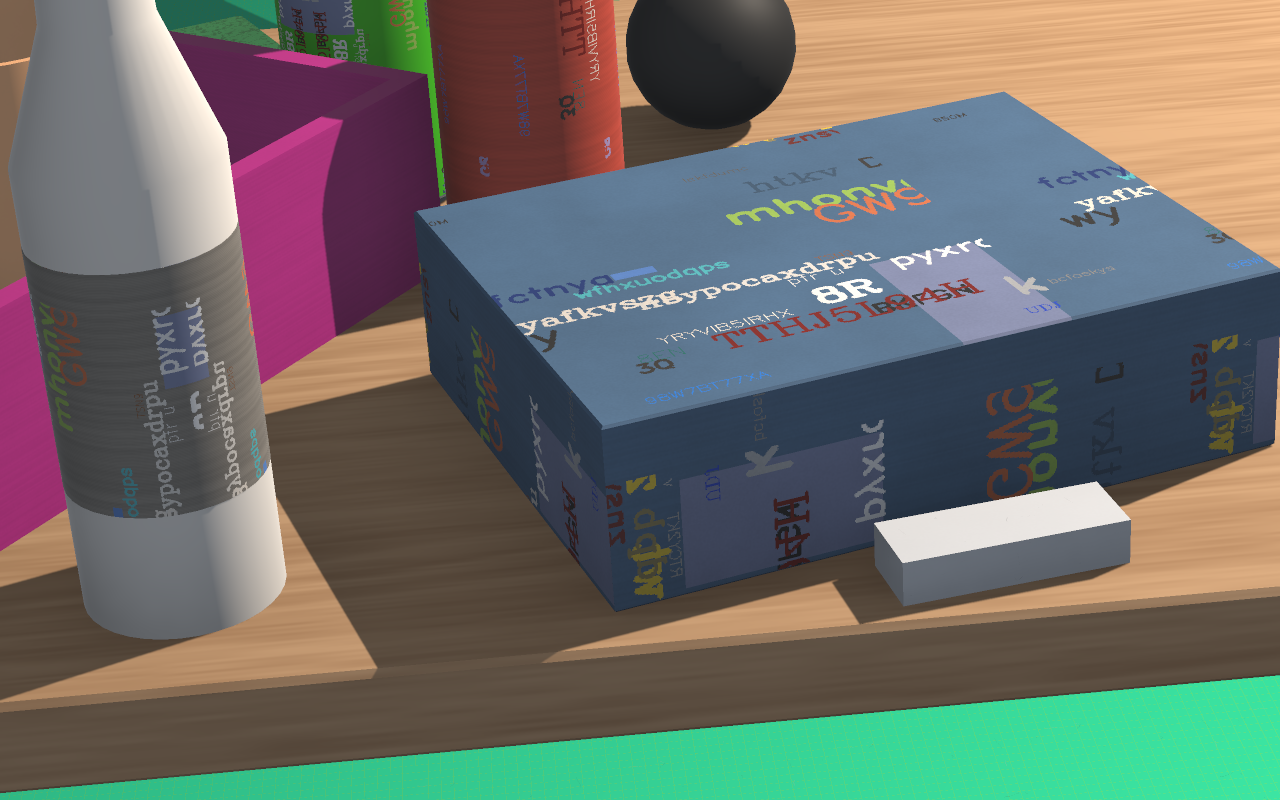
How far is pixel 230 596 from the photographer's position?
0.795m

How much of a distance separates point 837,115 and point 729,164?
0.692 ft

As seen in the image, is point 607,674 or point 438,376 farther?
point 438,376

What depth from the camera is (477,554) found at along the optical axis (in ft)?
2.717

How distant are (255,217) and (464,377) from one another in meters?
0.092

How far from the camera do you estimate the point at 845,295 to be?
0.833 metres

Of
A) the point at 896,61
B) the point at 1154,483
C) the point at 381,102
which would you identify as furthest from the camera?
the point at 896,61

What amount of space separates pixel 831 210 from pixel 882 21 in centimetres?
36.1

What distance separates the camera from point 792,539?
2.641 feet

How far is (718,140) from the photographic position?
111.7 cm

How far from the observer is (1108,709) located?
88.33 inches

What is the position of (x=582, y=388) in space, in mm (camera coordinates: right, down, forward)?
(-16, -3, 788)

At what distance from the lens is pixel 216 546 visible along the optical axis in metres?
0.787

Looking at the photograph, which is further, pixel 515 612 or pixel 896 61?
pixel 896 61

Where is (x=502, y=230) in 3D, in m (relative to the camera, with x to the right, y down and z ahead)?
(-0.044, -0.055, 0.894)

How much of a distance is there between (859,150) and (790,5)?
338 millimetres

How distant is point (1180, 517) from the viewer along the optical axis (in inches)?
32.38
